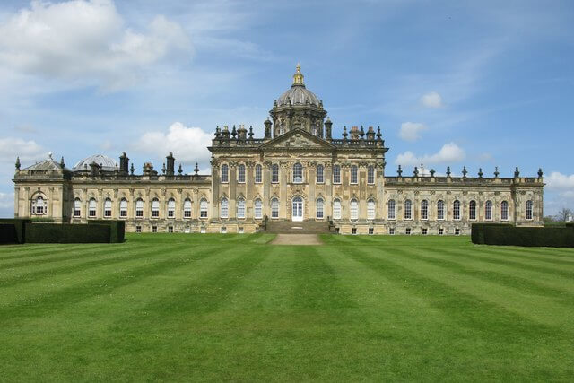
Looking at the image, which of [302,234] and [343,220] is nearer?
[302,234]

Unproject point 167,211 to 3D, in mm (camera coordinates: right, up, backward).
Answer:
(-14573, -2402, -67750)

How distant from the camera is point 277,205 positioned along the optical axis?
6222 centimetres

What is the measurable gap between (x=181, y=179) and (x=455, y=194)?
108ft

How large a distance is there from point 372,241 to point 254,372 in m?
33.2

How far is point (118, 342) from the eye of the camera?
9.84 m

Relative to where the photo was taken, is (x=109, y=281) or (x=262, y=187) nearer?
(x=109, y=281)

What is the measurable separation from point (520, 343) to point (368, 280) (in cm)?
709

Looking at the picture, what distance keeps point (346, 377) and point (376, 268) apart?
1188 cm

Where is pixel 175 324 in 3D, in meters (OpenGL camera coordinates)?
(-2.23, -2.65, -11.12)

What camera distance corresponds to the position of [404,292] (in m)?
14.5

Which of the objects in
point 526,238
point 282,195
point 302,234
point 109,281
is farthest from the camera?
point 282,195

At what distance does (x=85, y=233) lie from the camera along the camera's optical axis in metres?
35.8

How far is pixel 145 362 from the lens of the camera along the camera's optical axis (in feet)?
29.0

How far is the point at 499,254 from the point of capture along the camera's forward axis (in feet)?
90.9

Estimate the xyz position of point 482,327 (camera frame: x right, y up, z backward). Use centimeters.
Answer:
(384, -269, -1097)

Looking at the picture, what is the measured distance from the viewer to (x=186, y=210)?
221ft

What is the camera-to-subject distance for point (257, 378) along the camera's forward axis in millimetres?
8219

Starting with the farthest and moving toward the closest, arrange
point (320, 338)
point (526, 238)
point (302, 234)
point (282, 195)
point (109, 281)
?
point (282, 195) → point (302, 234) → point (526, 238) → point (109, 281) → point (320, 338)

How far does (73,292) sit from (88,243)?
73.0 feet

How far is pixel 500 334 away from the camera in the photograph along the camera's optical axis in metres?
10.6

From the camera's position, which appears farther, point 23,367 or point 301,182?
point 301,182

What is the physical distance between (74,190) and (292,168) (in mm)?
27810
